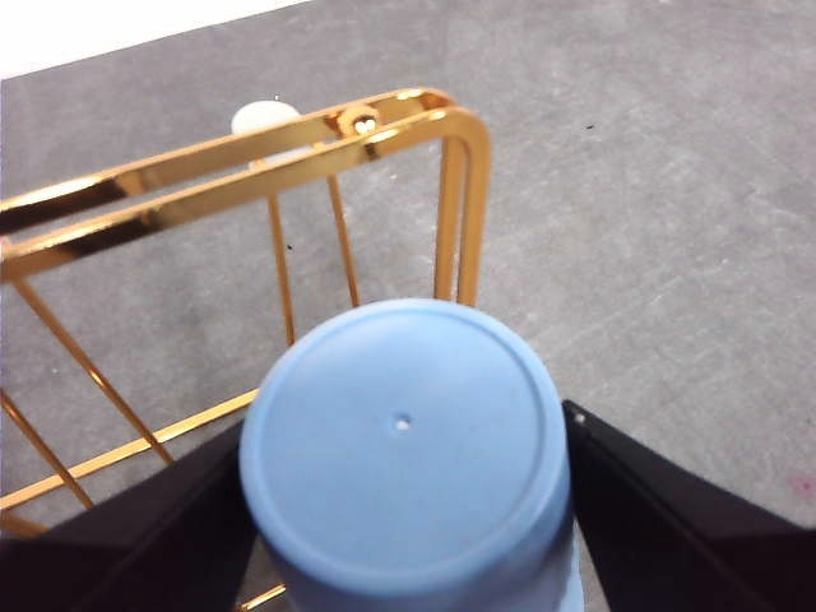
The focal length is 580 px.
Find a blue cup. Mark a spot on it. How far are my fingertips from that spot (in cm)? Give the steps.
Where the fingertips would meet: pixel (417, 423), depth ≈ 13.3 cm
Blue cup: pixel (406, 468), depth ≈ 9.1 cm
Ahead = object depth − fingertip depth = 9.1 − 13.3 = -4.2 cm
Right of the fingertips ≈ -0.2 cm
Down from the fingertips ≈ -0.2 cm
Straight-line distance = √(ahead² + right² + down²) = √((-4.2)² + (-0.2)² + (-0.2)²) = 4.2 cm
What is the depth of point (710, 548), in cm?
7.9
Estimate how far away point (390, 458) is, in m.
0.092
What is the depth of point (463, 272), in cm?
15.1
